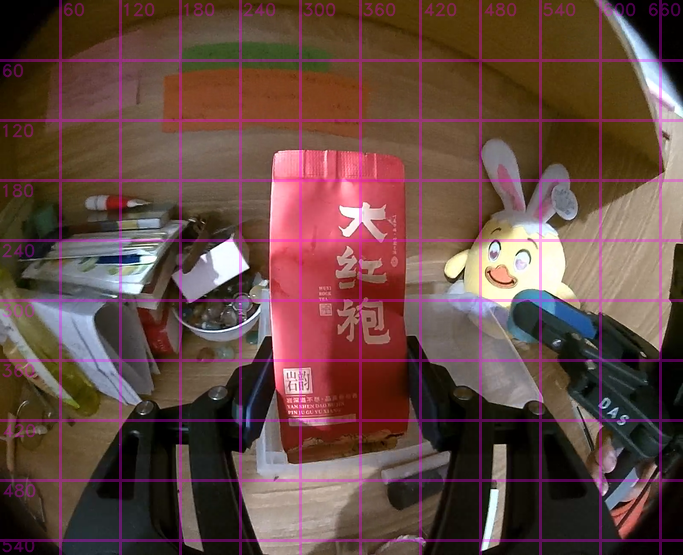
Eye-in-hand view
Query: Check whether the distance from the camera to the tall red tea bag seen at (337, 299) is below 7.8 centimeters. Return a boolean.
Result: False
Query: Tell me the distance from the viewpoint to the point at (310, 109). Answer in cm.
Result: 22.1
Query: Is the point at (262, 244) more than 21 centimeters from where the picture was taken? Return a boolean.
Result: True
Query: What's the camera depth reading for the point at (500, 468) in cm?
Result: 18.7
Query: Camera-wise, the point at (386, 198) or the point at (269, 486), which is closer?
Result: point at (386, 198)
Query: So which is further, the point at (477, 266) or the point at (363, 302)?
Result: point at (477, 266)
